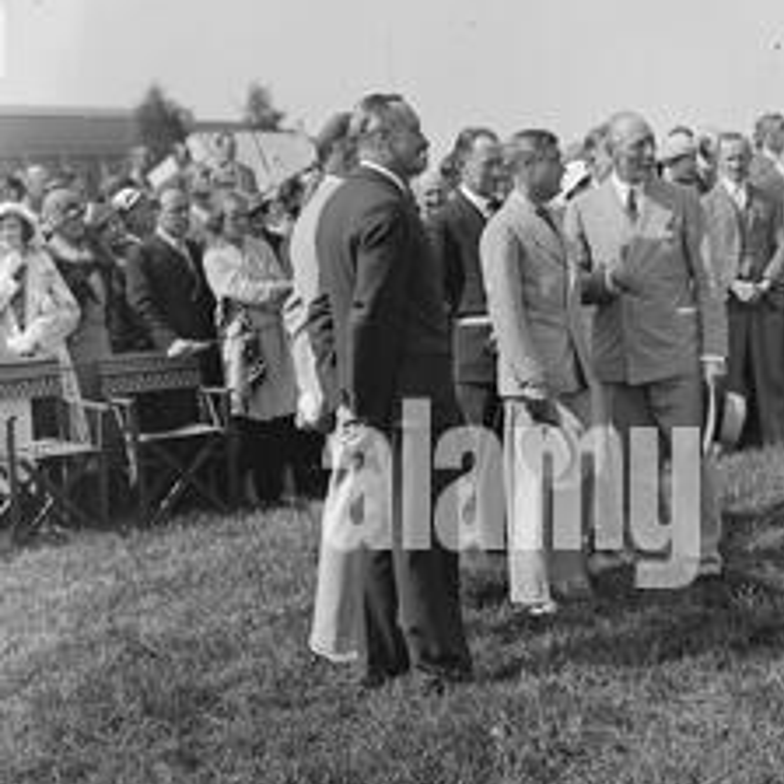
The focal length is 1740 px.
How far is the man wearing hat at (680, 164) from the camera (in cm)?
998.4
